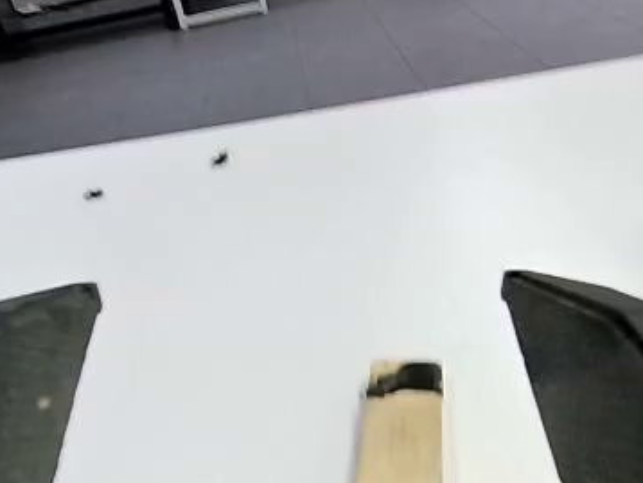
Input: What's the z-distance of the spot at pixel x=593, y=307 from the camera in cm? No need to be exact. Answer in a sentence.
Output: Relative to the camera, the spot at pixel x=593, y=307 sits at a depth of 8 cm.
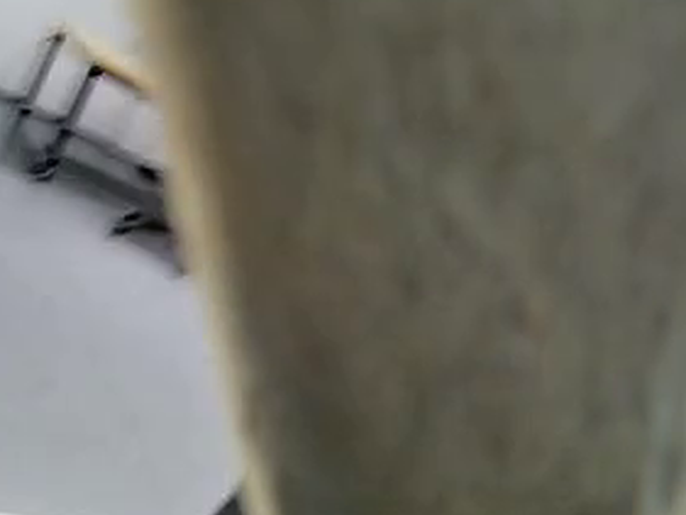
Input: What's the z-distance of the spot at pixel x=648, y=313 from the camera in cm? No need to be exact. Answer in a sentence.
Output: Relative to the camera, the spot at pixel x=648, y=313 sits at a depth of 5 cm.
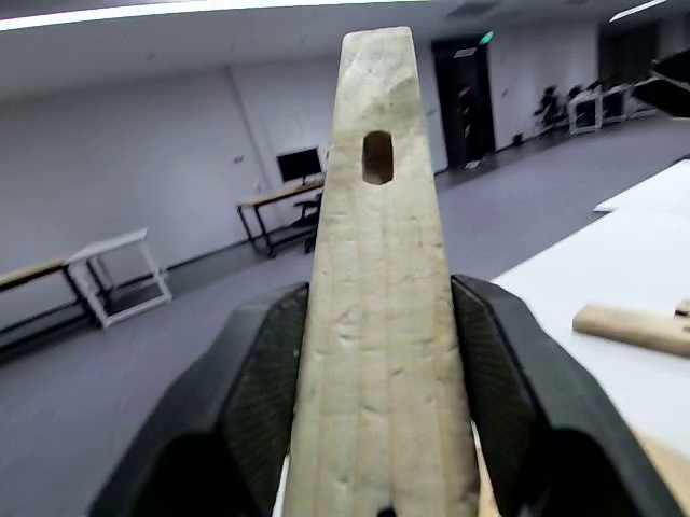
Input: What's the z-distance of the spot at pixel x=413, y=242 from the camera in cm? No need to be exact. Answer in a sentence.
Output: Relative to the camera, the spot at pixel x=413, y=242 sits at a depth of 10 cm.
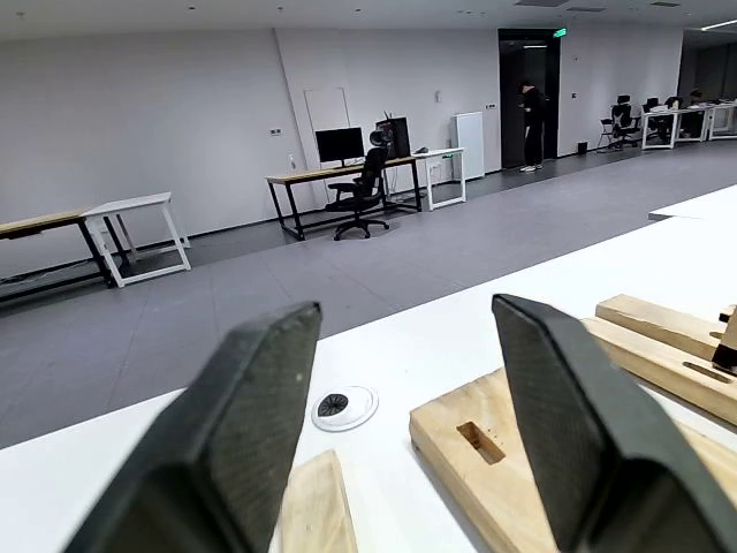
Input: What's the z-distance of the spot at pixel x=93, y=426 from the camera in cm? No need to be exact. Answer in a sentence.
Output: Relative to the camera, the spot at pixel x=93, y=426 sits at a depth of 37 cm.
